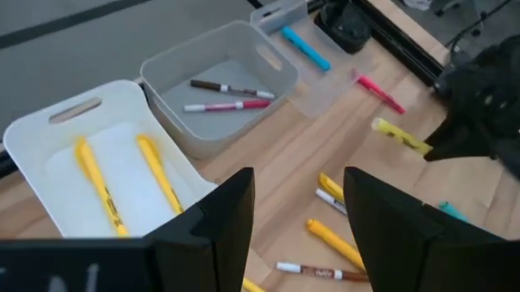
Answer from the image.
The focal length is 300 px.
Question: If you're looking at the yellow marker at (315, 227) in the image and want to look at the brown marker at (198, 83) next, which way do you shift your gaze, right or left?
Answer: Left.

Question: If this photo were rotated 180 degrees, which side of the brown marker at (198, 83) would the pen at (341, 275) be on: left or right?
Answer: Left.

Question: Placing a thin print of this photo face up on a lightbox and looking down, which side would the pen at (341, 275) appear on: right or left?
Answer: Right.

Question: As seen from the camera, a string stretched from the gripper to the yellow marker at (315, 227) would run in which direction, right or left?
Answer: Right.

